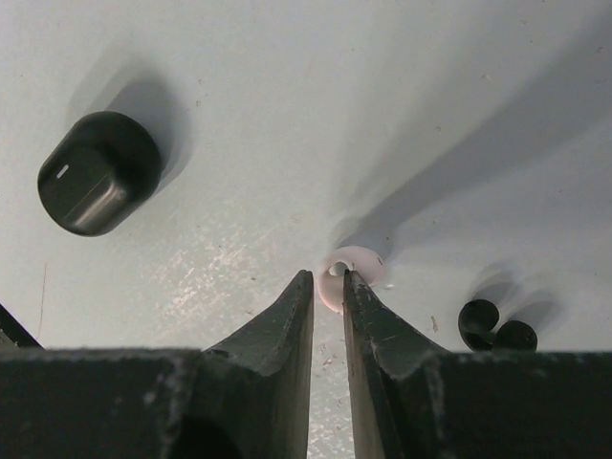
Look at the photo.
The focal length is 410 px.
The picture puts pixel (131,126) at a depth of 16.3 cm.
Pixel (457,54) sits 11.8 cm from the camera.
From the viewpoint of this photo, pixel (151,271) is 21.0 cm away.
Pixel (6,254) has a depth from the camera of 25.7 cm.
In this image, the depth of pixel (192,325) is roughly 21.5 cm.
